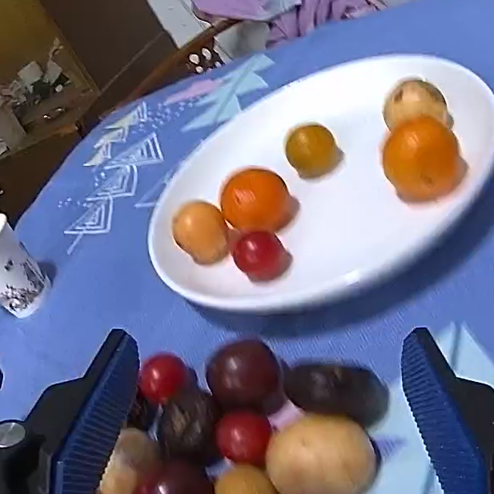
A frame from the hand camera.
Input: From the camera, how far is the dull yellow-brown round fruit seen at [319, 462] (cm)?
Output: 17.8 centimeters
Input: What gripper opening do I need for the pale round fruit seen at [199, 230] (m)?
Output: 0.036 meters
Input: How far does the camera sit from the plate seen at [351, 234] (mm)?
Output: 303 millimeters
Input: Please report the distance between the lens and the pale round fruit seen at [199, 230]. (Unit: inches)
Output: 12.6 inches
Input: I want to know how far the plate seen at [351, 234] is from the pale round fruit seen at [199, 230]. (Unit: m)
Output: 0.098 meters
